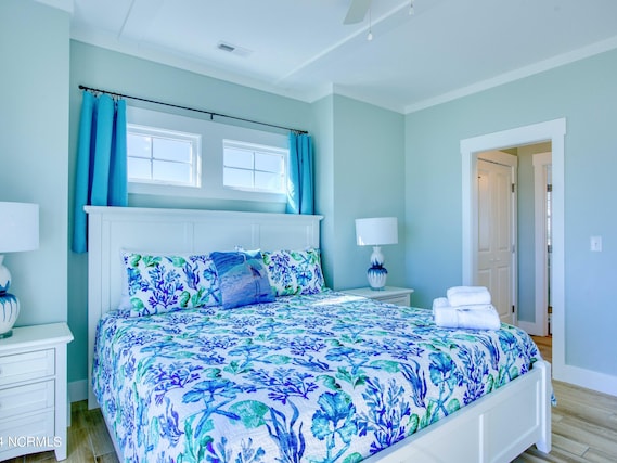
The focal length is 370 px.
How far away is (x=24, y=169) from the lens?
224 centimetres

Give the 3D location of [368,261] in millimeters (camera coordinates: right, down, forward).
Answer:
(628, 319, 3907)

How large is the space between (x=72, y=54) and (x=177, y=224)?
139 cm

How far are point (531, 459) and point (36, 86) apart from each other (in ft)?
11.6

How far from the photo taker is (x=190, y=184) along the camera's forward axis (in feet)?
10.4

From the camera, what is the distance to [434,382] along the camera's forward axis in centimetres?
144

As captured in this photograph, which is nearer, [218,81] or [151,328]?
[151,328]

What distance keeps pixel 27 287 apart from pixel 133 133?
134 cm

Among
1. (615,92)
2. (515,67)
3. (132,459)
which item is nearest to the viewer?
(132,459)

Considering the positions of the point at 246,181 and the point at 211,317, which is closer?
the point at 211,317

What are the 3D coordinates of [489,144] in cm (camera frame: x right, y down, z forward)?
(171, -82, 350)

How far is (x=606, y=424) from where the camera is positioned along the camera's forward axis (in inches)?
91.2

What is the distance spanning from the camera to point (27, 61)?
225cm

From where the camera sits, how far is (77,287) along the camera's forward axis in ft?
8.63

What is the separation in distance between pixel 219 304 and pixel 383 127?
8.62ft

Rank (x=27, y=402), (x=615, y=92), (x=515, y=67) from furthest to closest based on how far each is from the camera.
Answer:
(x=515, y=67) → (x=615, y=92) → (x=27, y=402)

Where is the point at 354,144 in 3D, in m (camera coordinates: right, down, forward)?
(0.47, -0.88, 3.79)

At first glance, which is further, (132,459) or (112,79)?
(112,79)

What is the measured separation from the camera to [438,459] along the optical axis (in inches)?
54.6

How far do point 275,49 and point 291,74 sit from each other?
0.44 m

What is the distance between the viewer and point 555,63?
304 cm

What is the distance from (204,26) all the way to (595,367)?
12.6 feet

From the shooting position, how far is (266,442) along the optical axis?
986 millimetres
